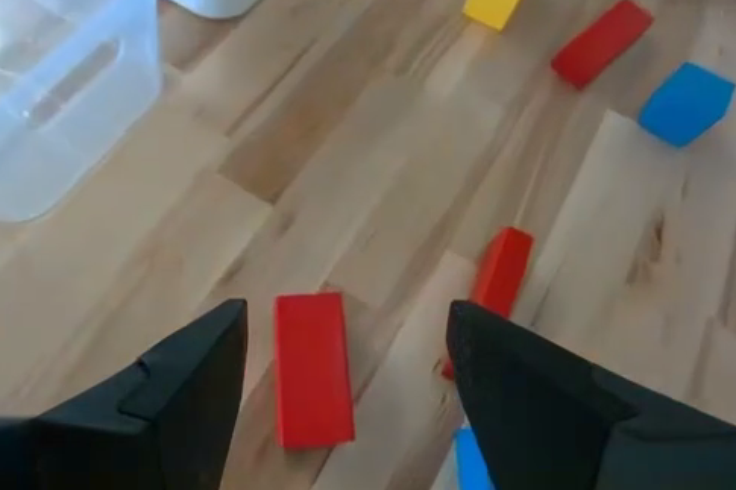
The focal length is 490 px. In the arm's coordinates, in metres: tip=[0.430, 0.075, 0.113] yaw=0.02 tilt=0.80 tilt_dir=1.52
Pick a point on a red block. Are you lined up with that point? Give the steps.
Red block: at (316, 422)
Going straight down, the gripper lands at: (322, 392)
Error right in the picture ≈ -0.002 m
Error up in the picture ≈ -0.012 m
Picture right, in the arm's axes = (cos(yaw), sin(yaw)) = (cos(0.02), sin(0.02)) = (1.000, 0.020)
Picture up, in the arm's axes = (-sin(yaw), cos(yaw)) = (-0.020, 1.000)
Move = error right × picture right + error up × picture up = -0.002 × (1.000, 0.020) + (-0.012) × (-0.020, 1.000) = (-0.002, -0.012) m
New position = tip + move = (0.430, 0.075) + (-0.002, -0.012) = (0.428, 0.063) m
Distance to move = √((-0.002)² + (-0.012)²) = 0.012 m
Lined up (within 0.02 m)? 0.012 < 0.02, so yes
